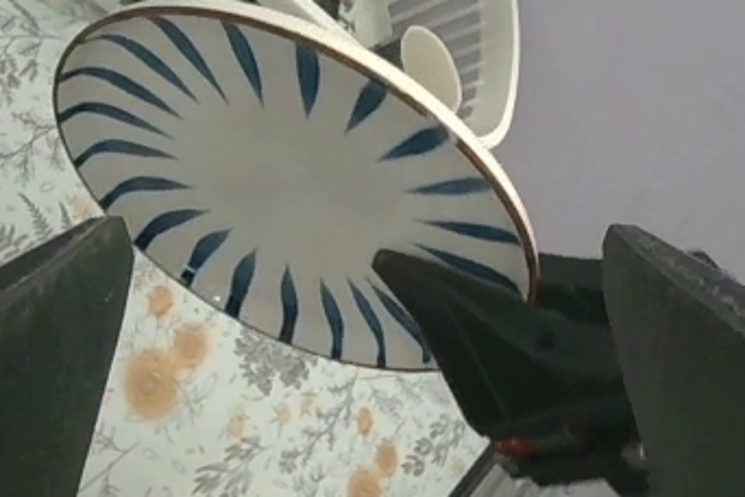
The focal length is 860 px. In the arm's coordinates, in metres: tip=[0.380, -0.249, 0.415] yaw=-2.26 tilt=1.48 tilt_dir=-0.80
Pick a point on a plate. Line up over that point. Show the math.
Plate: at (264, 155)
Where the gripper would land: left of the image
Gap right in the image ≈ 0.088 m
Gap up in the image ≈ 0.105 m
Image right, in the arm's axes = (cos(yaw), sin(yaw)) = (cos(-2.26), sin(-2.26)) = (-0.636, -0.772)
Image up, in the arm's axes = (-sin(yaw), cos(yaw)) = (0.772, -0.636)
Move = gap right × image right + gap up × image up = 0.088 × (-0.636, -0.772) + 0.105 × (0.772, -0.636) = (0.025, -0.135) m
Target = tip + move = (0.380, -0.249) + (0.025, -0.135) = (0.405, -0.384) m
Distance to move = √(0.025² + (-0.135)²) = 0.137 m
Already lined up (within 0.02 m)? 0.137 ≥ 0.02, so no
